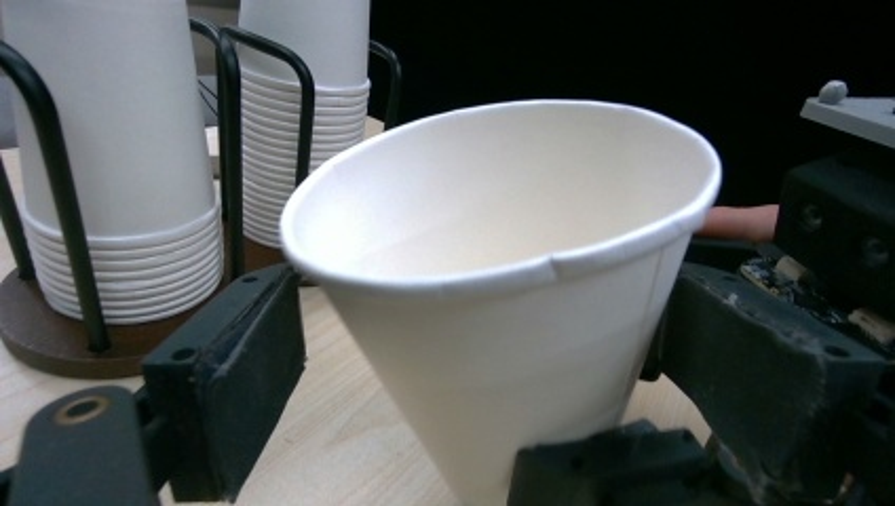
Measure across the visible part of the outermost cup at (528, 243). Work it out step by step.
True size ~ 7.6 cm
Edge pixels: (438, 116), (630, 386)
Apparent size = sqrt((630 - 438)**2 + (386 - 116)**2) = 331 px
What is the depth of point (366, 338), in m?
0.08
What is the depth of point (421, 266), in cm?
11.7
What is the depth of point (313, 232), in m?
0.09
